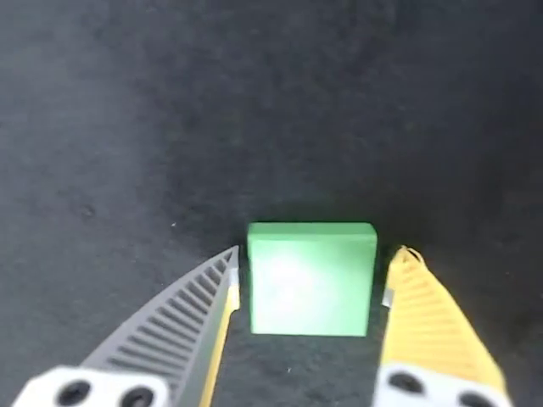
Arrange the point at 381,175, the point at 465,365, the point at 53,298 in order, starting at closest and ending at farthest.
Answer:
the point at 465,365 → the point at 381,175 → the point at 53,298

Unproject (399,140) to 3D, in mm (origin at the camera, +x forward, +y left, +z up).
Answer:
(95, -33, 14)

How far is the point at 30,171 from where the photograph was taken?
0.336ft

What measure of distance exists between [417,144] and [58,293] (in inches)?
4.44

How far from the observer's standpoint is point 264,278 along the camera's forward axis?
10.5 cm

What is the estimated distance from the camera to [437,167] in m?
0.098

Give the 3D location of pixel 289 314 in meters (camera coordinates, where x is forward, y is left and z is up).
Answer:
(0.110, -0.008, -0.033)

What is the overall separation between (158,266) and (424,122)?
0.270ft

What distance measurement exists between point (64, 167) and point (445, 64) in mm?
96

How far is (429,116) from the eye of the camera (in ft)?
0.303

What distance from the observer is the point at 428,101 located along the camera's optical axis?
0.297 feet

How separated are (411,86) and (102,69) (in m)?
0.072

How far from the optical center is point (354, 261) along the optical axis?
105mm

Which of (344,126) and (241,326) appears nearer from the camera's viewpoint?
(344,126)

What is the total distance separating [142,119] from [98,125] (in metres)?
0.011

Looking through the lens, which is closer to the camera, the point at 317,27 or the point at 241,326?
the point at 317,27

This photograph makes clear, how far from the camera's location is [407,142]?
0.312 feet

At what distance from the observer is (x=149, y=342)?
0.086 metres

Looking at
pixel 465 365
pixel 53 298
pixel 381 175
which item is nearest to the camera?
pixel 465 365

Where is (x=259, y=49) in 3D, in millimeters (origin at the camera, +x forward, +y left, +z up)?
(87, 1, 34)

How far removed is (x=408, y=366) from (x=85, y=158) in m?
0.089

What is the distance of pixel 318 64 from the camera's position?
88mm
